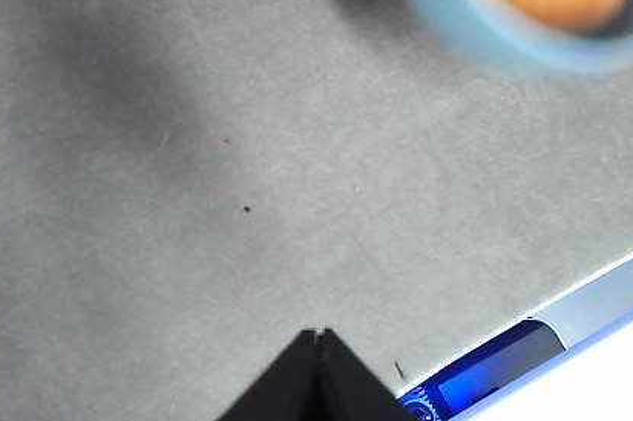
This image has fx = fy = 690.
**Question:** The gripper must shift which way to line up with the blue bowl at (466, 13), left or right?
**Answer:** right

**Question:** how far is the blue bowl at (466, 13) in front of gripper along the direction its pointing
Round it.
**Answer:** 17 centimeters

**Question:** vertical offset, wrist-cam image, gripper line to the blue bowl at (466, 13)
Round it.
**Answer:** up by 5 centimeters

